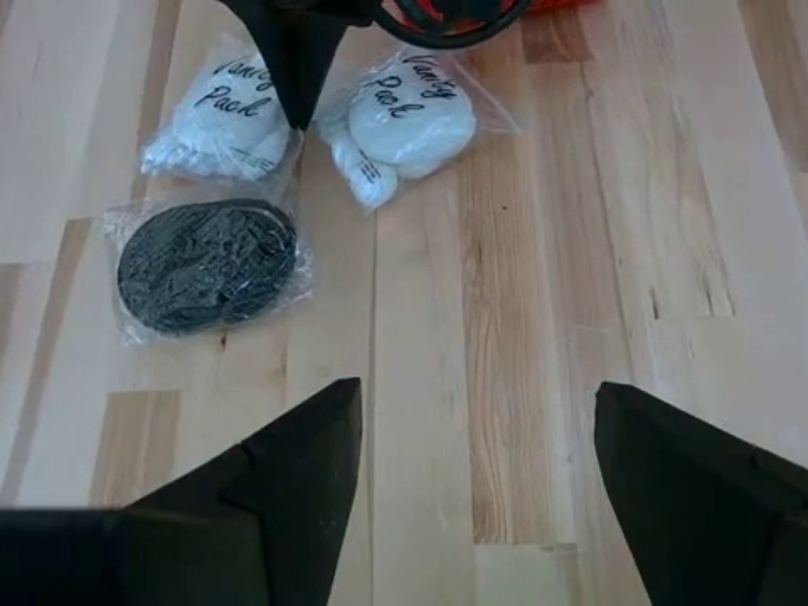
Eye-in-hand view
Tell me how much farther the gripper must advance to line up with the black disc located at (x=207, y=266). Reply in plain English. Answer: I'd say 17.1 cm.
I'm aiming for the black disc located at (x=207, y=266): left or right from here? Reply in plain English. Answer: Left, I think.
